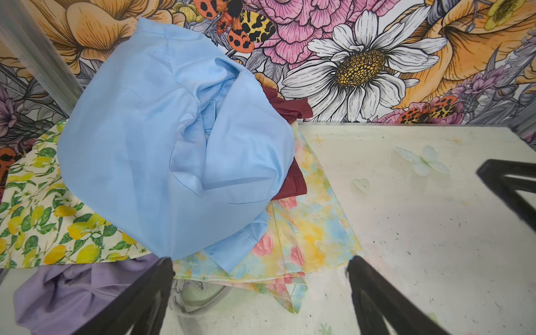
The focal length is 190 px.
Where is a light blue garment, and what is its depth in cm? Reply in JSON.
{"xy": [176, 145], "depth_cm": 21.9}
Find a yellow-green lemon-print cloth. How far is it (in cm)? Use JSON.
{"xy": [53, 231], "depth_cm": 23.6}
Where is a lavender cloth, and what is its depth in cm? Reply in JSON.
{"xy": [66, 293], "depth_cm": 22.7}
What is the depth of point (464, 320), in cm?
27.0
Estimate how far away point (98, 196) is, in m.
0.22
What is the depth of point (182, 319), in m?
0.25
